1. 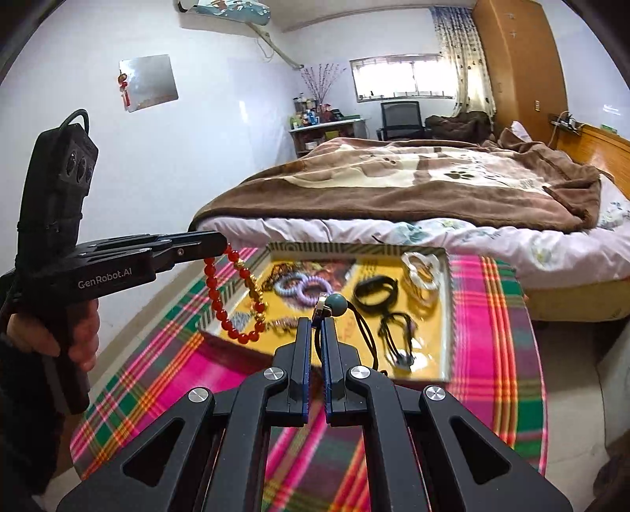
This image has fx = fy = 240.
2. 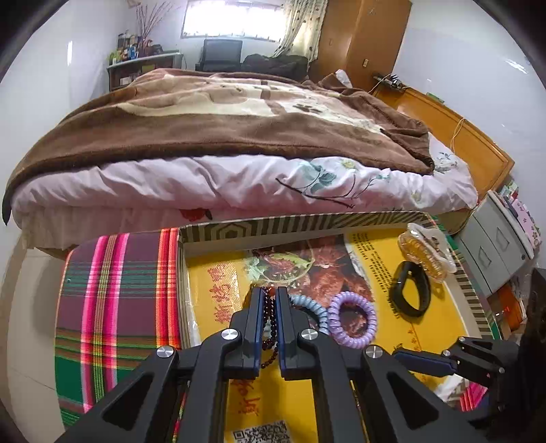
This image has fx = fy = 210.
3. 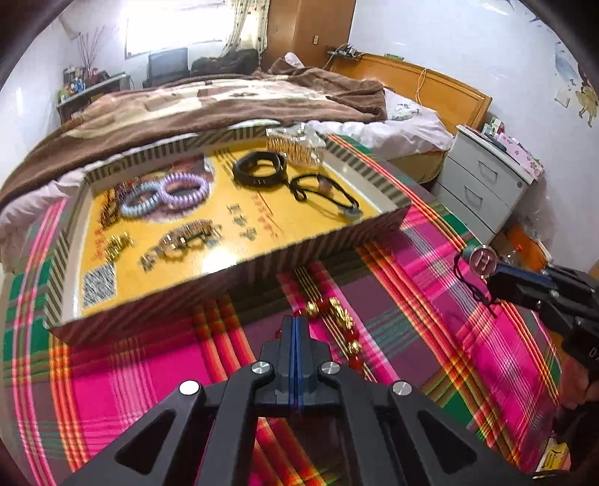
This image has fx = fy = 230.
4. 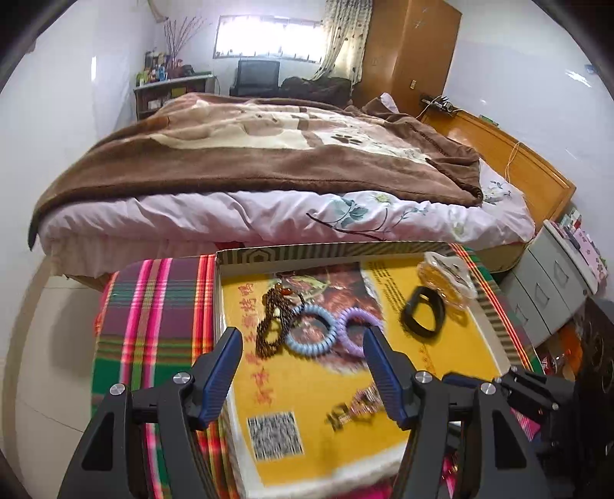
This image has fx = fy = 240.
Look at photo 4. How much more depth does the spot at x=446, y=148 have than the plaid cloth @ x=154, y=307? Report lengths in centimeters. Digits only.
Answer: 84.5
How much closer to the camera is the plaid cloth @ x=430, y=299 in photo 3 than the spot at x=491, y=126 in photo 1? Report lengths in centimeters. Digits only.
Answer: 144.8
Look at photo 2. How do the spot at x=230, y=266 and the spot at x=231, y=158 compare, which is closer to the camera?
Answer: spot at x=230, y=266
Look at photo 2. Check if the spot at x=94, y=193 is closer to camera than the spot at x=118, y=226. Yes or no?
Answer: yes
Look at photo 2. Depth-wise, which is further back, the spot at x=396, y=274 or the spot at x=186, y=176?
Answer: spot at x=186, y=176
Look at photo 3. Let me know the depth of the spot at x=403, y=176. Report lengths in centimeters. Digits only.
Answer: 31.7
